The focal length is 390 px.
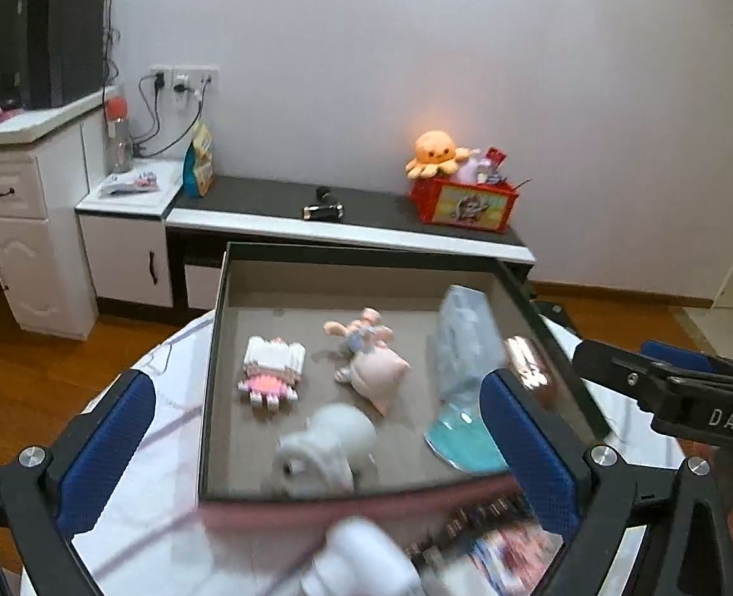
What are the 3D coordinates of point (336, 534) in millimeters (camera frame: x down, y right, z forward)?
(126, -12, 183)

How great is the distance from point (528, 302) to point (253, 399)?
0.261 meters

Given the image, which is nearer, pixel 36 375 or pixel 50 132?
pixel 50 132

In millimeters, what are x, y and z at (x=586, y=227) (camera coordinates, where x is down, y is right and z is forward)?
(-301, 1058, 1648)

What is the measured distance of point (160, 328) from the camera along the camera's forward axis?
48.04 inches

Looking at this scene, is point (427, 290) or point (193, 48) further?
point (193, 48)

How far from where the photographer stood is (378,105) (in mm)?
1227

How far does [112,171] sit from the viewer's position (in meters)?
1.088

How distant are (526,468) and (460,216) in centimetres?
128.0

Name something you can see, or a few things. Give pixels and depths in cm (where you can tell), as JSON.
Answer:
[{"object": "white toy", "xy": [327, 446], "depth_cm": 20.6}, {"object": "dark tray", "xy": [222, 298], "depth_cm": 29.9}, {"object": "clear plastic box", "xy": [464, 343]}, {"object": "low cabinet", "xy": [349, 228], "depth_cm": 115.8}, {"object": "pink doll figurine", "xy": [369, 359], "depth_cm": 28.5}, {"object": "blue-filled clear case", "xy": [464, 436]}]

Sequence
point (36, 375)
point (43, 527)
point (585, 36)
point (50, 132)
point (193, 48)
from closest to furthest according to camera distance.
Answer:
point (43, 527), point (50, 132), point (36, 375), point (193, 48), point (585, 36)

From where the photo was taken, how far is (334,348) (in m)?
0.339

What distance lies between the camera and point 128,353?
1099 millimetres

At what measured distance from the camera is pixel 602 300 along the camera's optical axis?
6.385ft

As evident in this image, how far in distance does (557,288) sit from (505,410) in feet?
6.513

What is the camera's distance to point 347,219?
119.8cm

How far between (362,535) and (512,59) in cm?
147.6

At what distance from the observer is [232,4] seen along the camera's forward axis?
3.084ft
